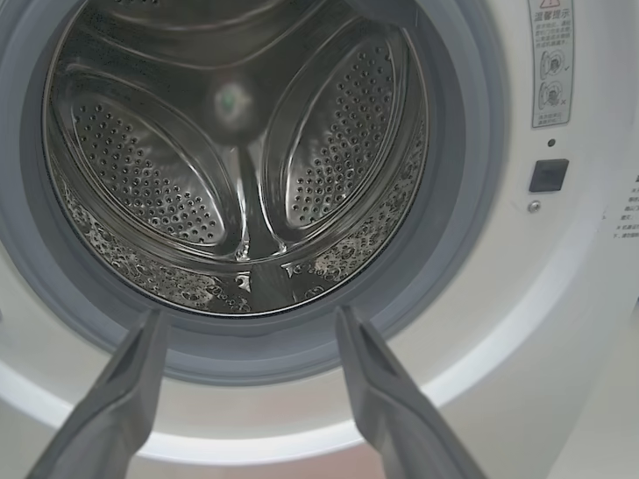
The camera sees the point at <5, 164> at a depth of 23.8 cm.
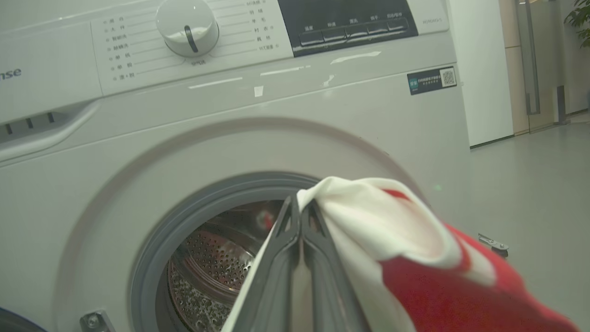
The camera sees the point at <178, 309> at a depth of 31.5 cm.
